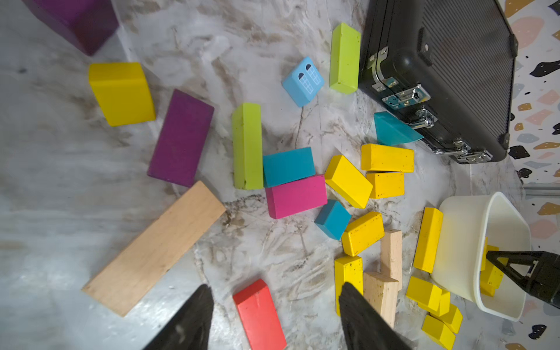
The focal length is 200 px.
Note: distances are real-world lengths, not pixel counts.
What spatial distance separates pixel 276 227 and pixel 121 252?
4.61 inches

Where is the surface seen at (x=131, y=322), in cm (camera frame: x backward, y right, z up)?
(-13.6, -10.1, -9.1)

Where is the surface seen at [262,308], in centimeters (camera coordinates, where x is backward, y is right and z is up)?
(-16.6, -1.2, -10.0)

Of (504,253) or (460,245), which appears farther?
(504,253)

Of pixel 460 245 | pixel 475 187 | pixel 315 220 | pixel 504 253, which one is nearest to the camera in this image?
pixel 315 220

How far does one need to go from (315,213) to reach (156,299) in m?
0.154

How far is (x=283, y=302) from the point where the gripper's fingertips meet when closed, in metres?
0.115

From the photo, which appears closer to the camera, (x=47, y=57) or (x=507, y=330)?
(x=47, y=57)

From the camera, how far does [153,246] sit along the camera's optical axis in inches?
5.12

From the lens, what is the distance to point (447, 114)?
0.237m

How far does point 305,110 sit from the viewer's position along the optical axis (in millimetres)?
204

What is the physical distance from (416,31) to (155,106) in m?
0.242

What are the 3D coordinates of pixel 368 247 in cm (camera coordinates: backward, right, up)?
(-25.2, 11.8, -7.8)

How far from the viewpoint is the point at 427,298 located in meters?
0.271

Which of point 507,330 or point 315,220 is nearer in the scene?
point 315,220

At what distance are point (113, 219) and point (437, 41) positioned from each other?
33.1cm

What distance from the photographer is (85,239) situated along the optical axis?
12.5 cm

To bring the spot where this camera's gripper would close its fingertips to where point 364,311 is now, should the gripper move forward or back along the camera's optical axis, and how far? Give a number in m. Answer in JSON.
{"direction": "back", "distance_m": 0.023}

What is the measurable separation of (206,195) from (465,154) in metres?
0.366

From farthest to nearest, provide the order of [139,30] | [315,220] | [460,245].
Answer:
[460,245] > [315,220] > [139,30]

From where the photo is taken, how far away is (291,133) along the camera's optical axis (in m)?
0.196

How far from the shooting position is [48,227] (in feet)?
0.384

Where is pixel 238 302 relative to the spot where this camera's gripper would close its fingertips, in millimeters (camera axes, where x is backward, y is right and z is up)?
(-65, -31, -41)

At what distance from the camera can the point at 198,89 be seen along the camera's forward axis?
0.155 meters

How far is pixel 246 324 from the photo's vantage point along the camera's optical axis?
0.160 m

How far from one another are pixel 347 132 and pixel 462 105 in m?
0.140

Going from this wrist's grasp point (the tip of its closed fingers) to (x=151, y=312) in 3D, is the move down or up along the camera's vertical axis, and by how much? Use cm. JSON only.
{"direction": "down", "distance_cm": 3.8}
